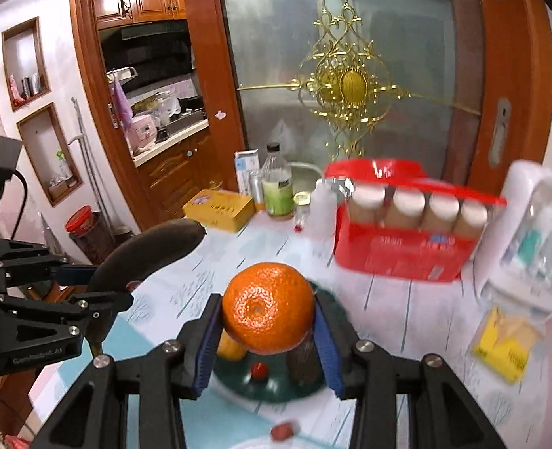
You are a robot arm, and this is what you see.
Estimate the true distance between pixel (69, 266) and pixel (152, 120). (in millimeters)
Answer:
1411 millimeters.
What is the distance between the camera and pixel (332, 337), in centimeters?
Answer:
8.1 centimeters.
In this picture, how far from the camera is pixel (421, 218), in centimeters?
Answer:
33.7 centimeters.
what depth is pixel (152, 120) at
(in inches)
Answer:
48.7 inches.
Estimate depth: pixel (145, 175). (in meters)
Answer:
1.233 meters.
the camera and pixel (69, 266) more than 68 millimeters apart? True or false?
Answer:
True.
